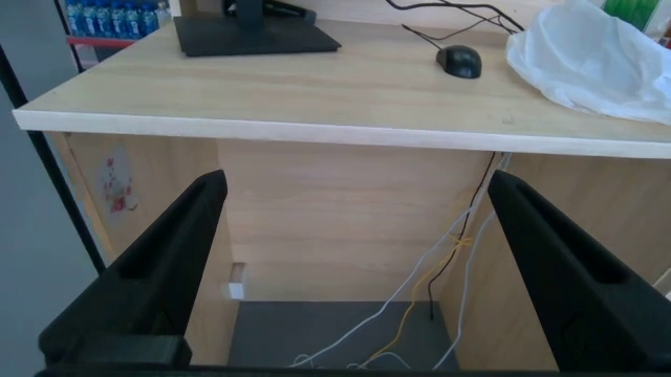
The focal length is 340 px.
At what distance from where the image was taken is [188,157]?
641mm

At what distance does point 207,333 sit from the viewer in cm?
85.6

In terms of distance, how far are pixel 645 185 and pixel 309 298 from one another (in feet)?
3.348

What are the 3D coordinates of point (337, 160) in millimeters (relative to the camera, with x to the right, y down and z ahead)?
(9, -98, 884)

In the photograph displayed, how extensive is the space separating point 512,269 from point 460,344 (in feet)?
1.290

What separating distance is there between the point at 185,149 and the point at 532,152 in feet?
1.807

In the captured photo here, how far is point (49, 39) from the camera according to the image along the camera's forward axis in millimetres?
1604

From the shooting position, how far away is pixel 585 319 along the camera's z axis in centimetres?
8.1

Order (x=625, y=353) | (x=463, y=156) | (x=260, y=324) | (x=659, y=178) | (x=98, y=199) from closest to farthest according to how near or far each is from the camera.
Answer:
(x=625, y=353) < (x=98, y=199) < (x=659, y=178) < (x=463, y=156) < (x=260, y=324)

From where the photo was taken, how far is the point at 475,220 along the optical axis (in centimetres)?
100.5

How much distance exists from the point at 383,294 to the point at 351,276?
0.542ft

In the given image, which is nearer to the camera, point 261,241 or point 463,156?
point 463,156

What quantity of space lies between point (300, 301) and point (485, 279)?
643 millimetres

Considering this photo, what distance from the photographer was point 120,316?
0.229 ft

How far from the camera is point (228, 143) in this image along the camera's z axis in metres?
0.835

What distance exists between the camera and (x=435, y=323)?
1209 millimetres

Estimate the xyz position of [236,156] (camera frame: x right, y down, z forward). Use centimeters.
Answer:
(-24.4, -10.6, 85.6)

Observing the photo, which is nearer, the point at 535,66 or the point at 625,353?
the point at 625,353

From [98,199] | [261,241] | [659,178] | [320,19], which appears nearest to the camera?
[98,199]

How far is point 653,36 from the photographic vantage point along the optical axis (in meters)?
0.467

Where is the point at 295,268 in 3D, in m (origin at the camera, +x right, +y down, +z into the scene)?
(-0.130, 0.236, 1.155)

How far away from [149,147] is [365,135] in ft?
1.139

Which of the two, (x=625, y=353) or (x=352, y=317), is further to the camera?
(x=352, y=317)
